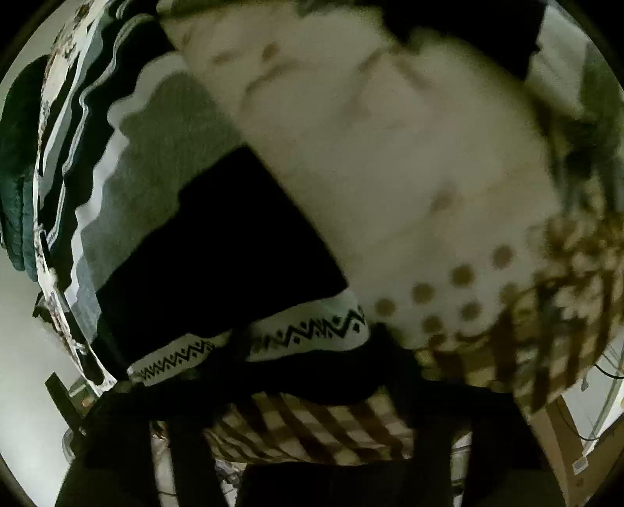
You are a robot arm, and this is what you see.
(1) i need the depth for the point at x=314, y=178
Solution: 0.119 m
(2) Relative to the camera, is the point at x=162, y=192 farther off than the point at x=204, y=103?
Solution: yes
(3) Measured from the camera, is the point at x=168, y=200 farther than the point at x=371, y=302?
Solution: yes
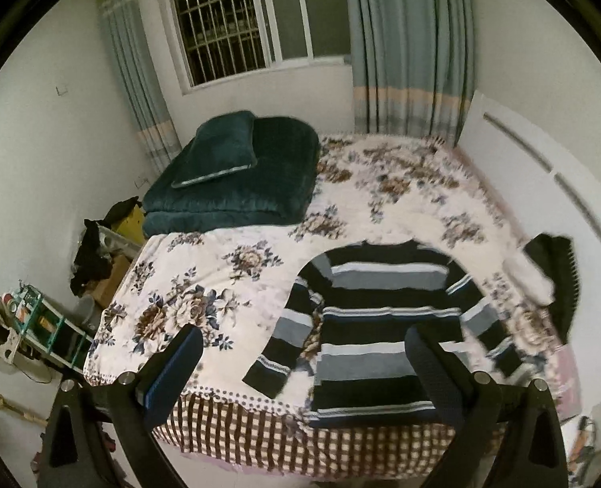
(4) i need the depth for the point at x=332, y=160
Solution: 1.249 m
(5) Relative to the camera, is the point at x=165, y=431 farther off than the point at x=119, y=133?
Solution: no
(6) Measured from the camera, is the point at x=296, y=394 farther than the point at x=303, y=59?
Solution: no
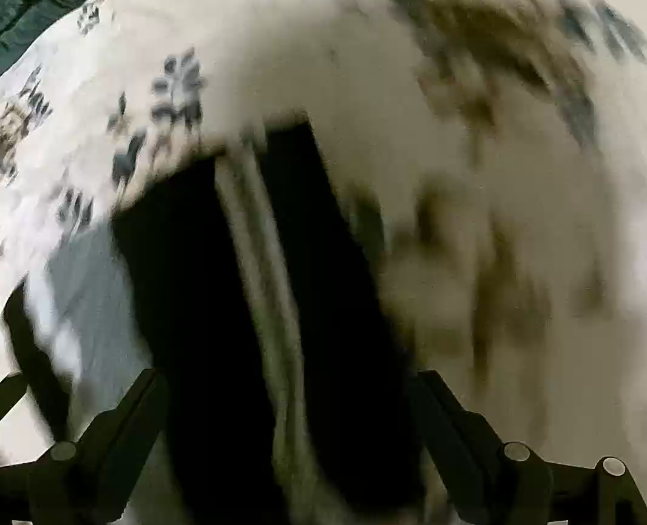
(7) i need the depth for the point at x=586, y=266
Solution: 0.166 m
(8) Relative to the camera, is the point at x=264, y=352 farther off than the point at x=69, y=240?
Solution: no
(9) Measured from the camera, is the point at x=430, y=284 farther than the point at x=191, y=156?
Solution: no
